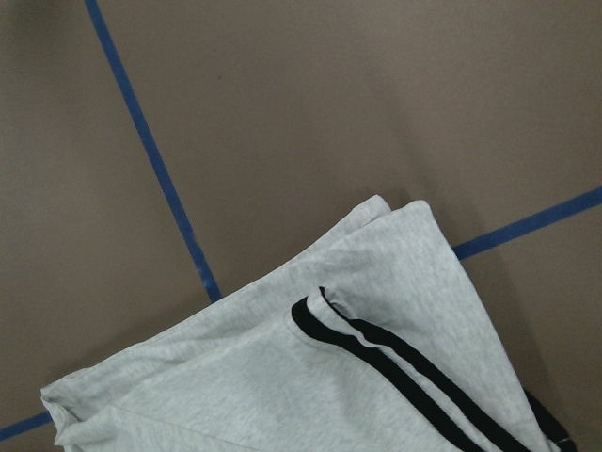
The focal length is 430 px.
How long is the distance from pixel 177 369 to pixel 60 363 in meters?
0.12

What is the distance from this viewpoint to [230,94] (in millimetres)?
320

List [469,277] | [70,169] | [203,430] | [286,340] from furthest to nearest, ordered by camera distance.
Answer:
[70,169] → [203,430] → [469,277] → [286,340]

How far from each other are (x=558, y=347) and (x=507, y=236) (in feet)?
0.25

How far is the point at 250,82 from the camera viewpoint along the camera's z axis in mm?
316

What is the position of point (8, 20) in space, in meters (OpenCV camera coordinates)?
(-0.247, -0.172, 0.364)

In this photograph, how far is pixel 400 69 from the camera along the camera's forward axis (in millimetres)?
293

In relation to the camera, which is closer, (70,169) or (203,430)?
(203,430)

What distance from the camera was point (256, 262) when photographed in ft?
1.04

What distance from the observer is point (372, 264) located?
0.908 feet

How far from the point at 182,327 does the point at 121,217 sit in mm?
101

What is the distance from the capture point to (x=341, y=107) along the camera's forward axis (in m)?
0.30

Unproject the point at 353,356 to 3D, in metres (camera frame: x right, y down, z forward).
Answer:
(0.032, 0.083, 0.273)

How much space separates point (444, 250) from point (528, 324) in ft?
0.24

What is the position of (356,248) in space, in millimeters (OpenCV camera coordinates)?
(34, 15, 276)

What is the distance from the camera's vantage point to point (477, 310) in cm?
27.1

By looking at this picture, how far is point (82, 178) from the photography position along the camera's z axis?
35.0 cm

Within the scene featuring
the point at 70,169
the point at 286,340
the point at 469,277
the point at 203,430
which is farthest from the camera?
the point at 70,169

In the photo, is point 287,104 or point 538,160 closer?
point 538,160

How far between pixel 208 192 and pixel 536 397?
0.863 feet

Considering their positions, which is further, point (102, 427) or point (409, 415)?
point (102, 427)

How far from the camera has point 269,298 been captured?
0.976 ft

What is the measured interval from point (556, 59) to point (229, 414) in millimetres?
316
